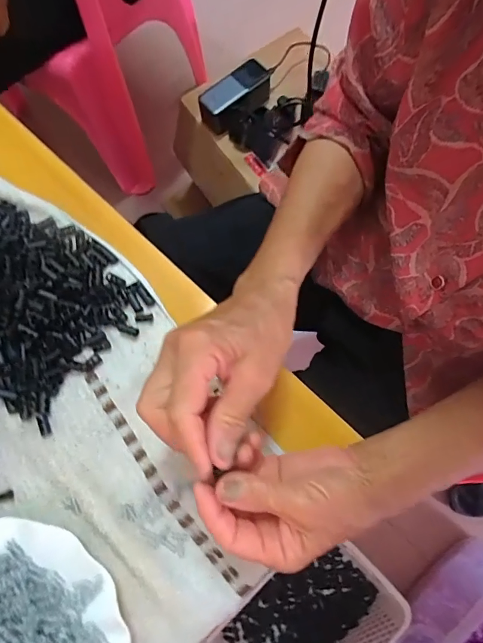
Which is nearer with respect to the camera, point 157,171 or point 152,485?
point 152,485

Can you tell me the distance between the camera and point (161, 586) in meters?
0.31

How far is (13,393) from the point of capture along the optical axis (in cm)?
35.5

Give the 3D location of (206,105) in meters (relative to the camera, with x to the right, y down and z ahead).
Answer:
(-0.062, -0.375, 0.748)

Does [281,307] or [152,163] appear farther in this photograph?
[152,163]

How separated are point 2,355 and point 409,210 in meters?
0.37

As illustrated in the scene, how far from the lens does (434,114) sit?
28.9 centimetres

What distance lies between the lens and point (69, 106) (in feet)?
2.69

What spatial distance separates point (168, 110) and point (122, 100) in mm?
307

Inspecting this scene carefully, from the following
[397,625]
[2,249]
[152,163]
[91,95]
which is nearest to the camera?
[2,249]

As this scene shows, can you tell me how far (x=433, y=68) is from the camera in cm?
26.2

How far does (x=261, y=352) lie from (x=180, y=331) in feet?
0.17

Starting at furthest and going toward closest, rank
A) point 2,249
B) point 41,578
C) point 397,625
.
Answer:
point 397,625, point 2,249, point 41,578

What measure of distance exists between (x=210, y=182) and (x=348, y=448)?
61.9 centimetres

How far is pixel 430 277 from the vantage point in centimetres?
34.4

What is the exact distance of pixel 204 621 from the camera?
1.006 feet

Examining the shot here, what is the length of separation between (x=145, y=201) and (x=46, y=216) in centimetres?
60.0

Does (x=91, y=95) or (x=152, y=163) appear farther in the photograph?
(x=152, y=163)

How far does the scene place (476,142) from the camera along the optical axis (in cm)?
28.8

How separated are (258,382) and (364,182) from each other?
0.740 ft

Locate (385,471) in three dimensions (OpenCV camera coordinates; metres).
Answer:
(0.102, 0.108, 0.287)

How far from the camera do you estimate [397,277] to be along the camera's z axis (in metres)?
0.35

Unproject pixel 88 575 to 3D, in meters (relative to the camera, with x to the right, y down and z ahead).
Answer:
(-0.119, 0.198, 0.304)
